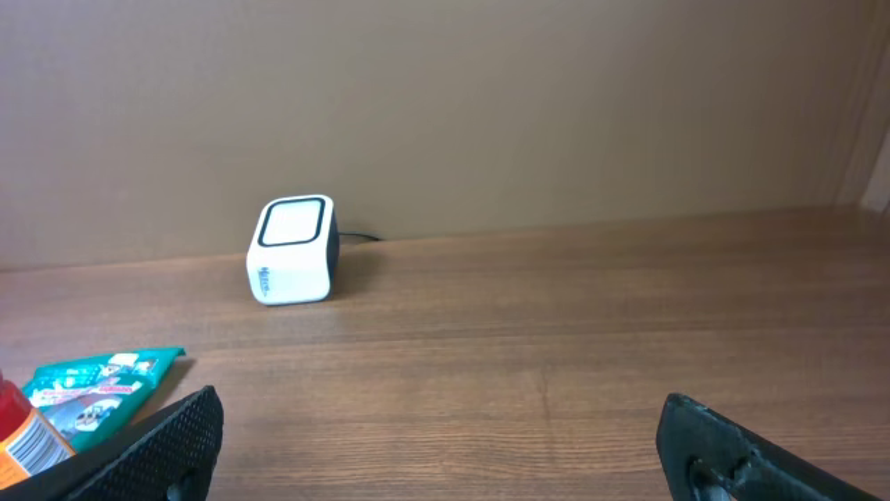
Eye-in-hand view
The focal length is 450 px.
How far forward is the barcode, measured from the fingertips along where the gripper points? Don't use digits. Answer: eight centimetres
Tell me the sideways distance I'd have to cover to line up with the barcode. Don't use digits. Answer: nineteen centimetres to the left
